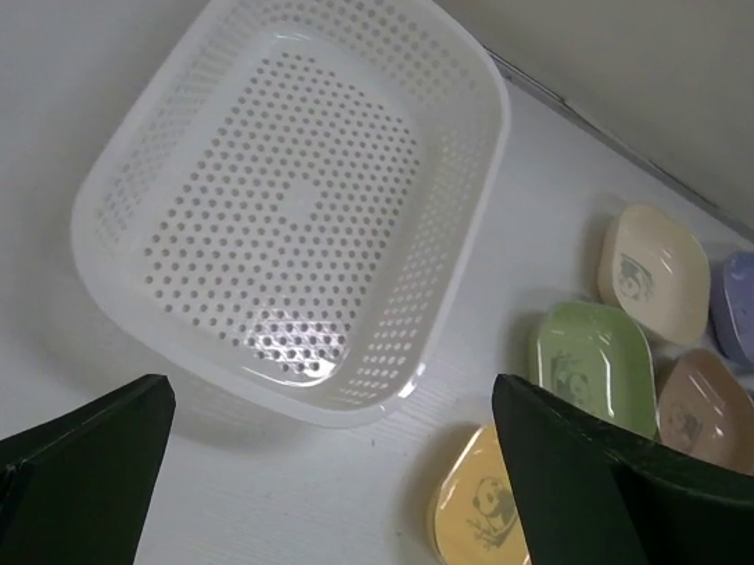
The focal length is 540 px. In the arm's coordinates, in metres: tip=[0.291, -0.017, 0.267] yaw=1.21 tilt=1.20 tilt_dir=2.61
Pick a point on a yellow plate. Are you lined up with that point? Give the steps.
Yellow plate: at (476, 532)
Going straight down, the gripper lands at: (196, 443)
Gap right in the image ≈ 0.231 m
Gap up in the image ≈ -0.068 m
Image right, in the arm's axes = (cos(yaw), sin(yaw)) = (cos(1.21), sin(1.21)) = (0.353, 0.936)
Image up, in the arm's axes = (-sin(yaw), cos(yaw)) = (-0.936, 0.353)
Move = gap right × image right + gap up × image up = 0.231 × (0.353, 0.936) + (-0.068) × (-0.936, 0.353) = (0.145, 0.192) m
New position = tip + move = (0.291, -0.017) + (0.145, 0.192) = (0.436, 0.175) m
Length of the move = √(0.145² + 0.192²) = 0.241 m
Lined up (within 0.02 m)? 0.241 ≥ 0.02, so no
